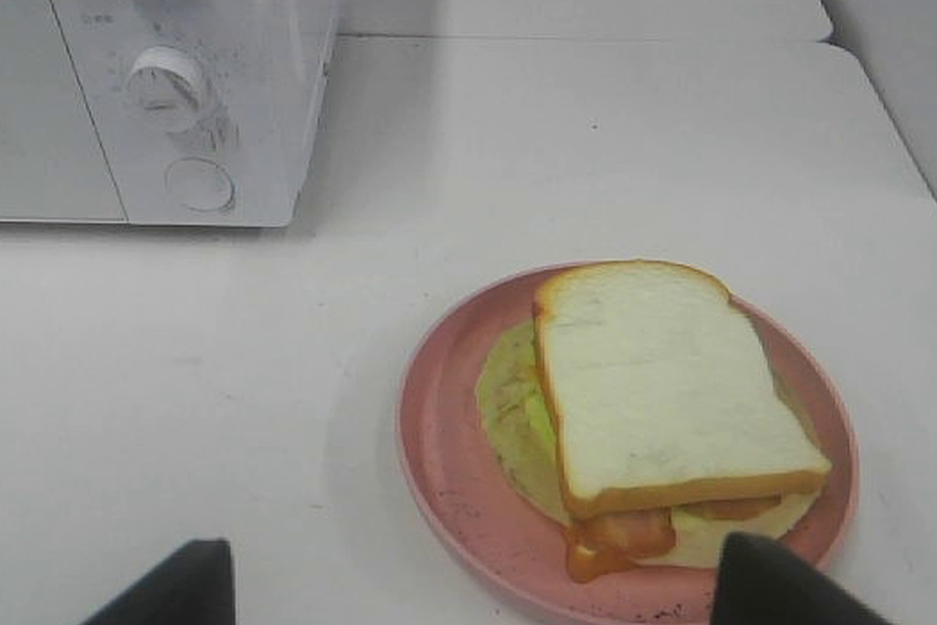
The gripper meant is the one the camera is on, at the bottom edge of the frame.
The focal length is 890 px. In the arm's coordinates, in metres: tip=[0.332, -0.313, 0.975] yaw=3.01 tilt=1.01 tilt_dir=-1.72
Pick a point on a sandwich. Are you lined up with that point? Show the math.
Sandwich: pixel (668, 393)
Spot straight below the gripper: below the picture
Gap right in the picture ≈ 0.097 m
Gap up in the picture ≈ 0.180 m
Picture right, in the arm's axes = (cos(yaw), sin(yaw)) = (cos(3.01), sin(3.01)) = (-0.991, 0.131)
Picture up, in the arm's axes = (-sin(yaw), cos(yaw)) = (-0.131, -0.991)
Move = gap right × picture right + gap up × picture up = 0.097 × (-0.991, 0.131) + 0.180 × (-0.131, -0.991) = (-0.120, -0.166) m
Goal = tip + move = (0.332, -0.313) + (-0.120, -0.166) = (0.212, -0.479) m
Length of the move = √((-0.120)² + (-0.166)²) = 0.205 m
Lined up (within 0.02 m)? 0.205 ≥ 0.02, so no
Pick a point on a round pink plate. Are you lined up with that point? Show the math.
Round pink plate: pixel (447, 449)
Spot straight below the gripper: below the picture
Gap right in the picture ≈ 0.001 m
Gap up in the picture ≈ 0.179 m
Picture right, in the arm's axes = (cos(yaw), sin(yaw)) = (cos(3.01), sin(3.01)) = (-0.991, 0.131)
Picture up, in the arm's axes = (-sin(yaw), cos(yaw)) = (-0.131, -0.991)
Move = gap right × picture right + gap up × picture up = 0.001 × (-0.991, 0.131) + 0.179 × (-0.131, -0.991) = (-0.024, -0.177) m
Goal = tip + move = (0.332, -0.313) + (-0.024, -0.177) = (0.308, -0.490) m
Length of the move = √((-0.024)² + (-0.177)²) = 0.179 m
Lined up (within 0.02 m)? 0.179 ≥ 0.02, so no
